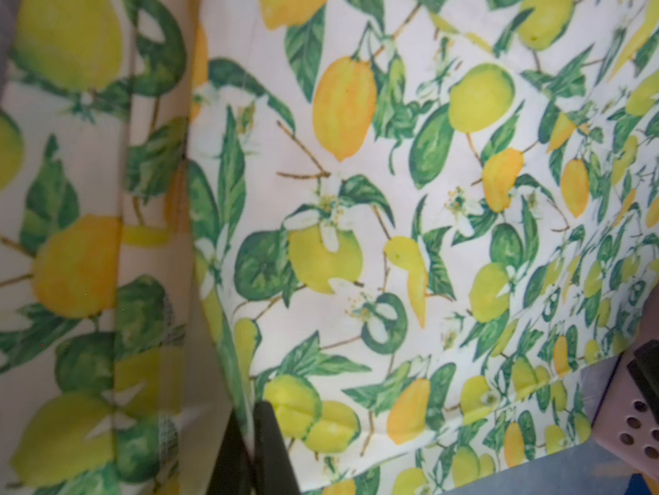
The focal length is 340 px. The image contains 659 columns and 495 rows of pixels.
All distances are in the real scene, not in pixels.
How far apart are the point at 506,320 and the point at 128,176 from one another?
186 mm

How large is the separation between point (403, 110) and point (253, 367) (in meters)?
0.089

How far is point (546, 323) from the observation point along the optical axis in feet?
0.739

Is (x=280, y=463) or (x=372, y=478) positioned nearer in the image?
(x=280, y=463)

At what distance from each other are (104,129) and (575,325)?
282mm

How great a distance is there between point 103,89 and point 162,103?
0.041 feet

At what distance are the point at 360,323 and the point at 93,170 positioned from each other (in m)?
0.100

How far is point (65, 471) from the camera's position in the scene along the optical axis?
8.0 centimetres

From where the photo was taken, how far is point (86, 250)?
70mm

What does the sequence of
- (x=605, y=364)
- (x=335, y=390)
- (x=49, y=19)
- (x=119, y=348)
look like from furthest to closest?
(x=605, y=364) > (x=335, y=390) > (x=119, y=348) > (x=49, y=19)

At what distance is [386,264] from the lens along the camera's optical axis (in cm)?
13.1

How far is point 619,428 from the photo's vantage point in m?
0.383

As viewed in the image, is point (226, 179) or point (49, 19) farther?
point (226, 179)

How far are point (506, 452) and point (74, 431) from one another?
25.5 cm

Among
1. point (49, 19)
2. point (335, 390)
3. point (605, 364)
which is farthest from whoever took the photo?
point (605, 364)

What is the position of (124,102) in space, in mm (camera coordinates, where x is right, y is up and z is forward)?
(-45, 30, 66)

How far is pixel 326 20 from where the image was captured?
8.7 centimetres

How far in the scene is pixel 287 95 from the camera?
0.288ft

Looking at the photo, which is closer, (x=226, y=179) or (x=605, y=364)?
(x=226, y=179)

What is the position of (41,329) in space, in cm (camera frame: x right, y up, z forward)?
(-6.6, -1.8, 6.8)

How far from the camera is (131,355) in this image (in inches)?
3.30

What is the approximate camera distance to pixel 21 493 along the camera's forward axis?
74 mm

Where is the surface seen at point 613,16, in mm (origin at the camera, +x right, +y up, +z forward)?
(108, 85, 158)
